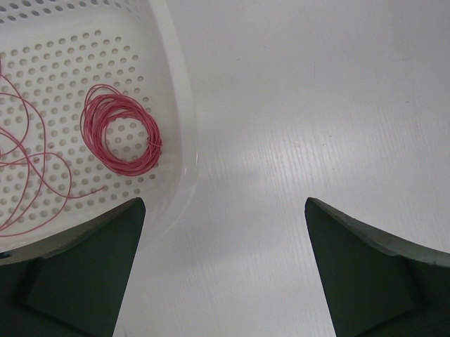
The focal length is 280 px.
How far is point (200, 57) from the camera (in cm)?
27.3
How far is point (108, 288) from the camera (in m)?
0.11
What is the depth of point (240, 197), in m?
0.28
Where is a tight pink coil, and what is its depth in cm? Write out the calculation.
Location: (103, 108)
Opposite edges: (85, 97), (153, 166)
Apparent size = √((153 − 85)² + (166 − 97)²) = 97 px
Real size ≈ 9.6 cm
Distance = focal length × real size / apparent size = 280 × 9.6 / 97 = 27.7 cm
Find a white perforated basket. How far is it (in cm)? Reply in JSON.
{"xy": [63, 47], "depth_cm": 26.6}
